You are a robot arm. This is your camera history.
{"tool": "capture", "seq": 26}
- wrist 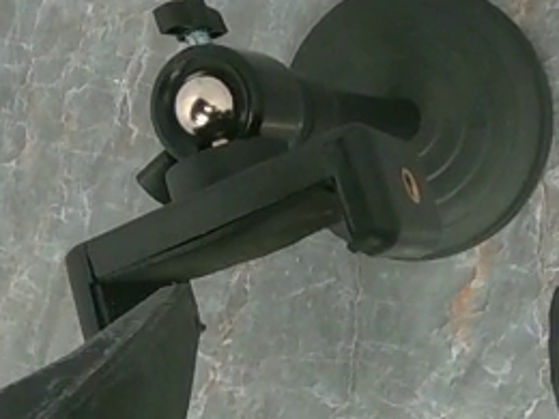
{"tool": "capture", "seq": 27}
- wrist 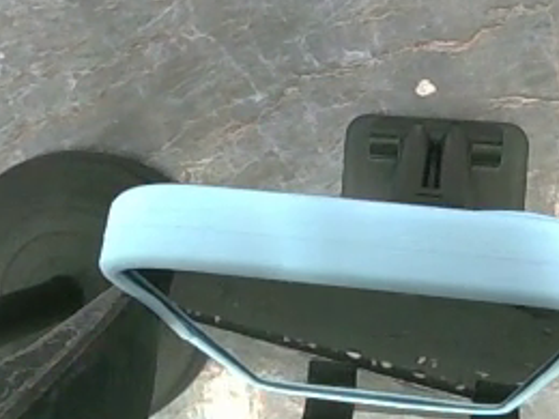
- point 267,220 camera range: 11.1 cm
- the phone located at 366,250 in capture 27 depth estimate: 10.8 cm
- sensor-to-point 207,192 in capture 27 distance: 11.4 cm
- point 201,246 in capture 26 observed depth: 17.6 cm
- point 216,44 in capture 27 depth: 33.9 cm
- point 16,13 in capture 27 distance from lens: 35.5 cm
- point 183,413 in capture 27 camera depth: 34.8 cm
